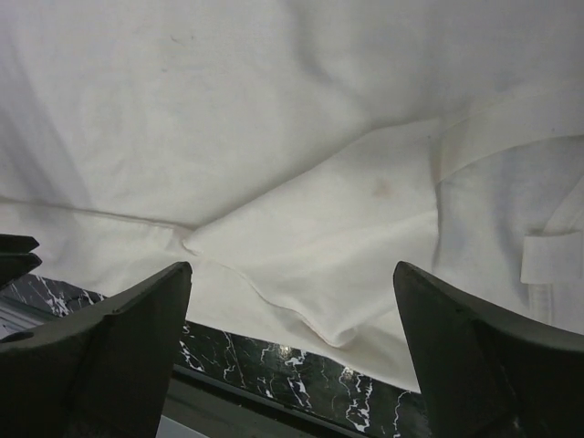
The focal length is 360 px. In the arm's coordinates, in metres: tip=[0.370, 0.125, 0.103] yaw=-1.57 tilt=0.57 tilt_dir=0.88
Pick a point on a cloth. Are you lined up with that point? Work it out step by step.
Cloth: at (266, 143)
Going straight down, the gripper lands at: (357, 188)
Offset right in the picture ≈ -0.062 m
Offset up in the picture ≈ 0.020 m
Picture right, in the arm's axes = (cos(yaw), sin(yaw)) = (cos(-1.57), sin(-1.57)) = (0.001, -1.000)
Picture up, in the arm's axes = (-sin(yaw), cos(yaw)) = (1.000, 0.001)
Move = offset right × picture right + offset up × picture up = -0.062 × (0.001, -1.000) + 0.020 × (1.000, 0.001) = (0.020, 0.062) m
Target = tip + move = (0.370, 0.125) + (0.020, 0.062) = (0.390, 0.187) m
Length of the move = √(0.020² + 0.062²) = 0.065 m
Lined up (within 0.02 m)? 0.065 ≥ 0.02, so no
